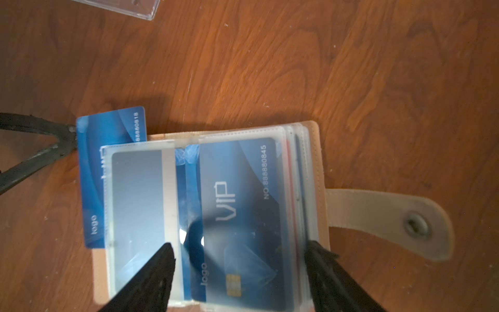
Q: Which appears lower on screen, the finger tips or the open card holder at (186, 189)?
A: The finger tips.
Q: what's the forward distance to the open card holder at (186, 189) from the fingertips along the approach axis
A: 0.019 m.
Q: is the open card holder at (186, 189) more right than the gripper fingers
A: Nope.
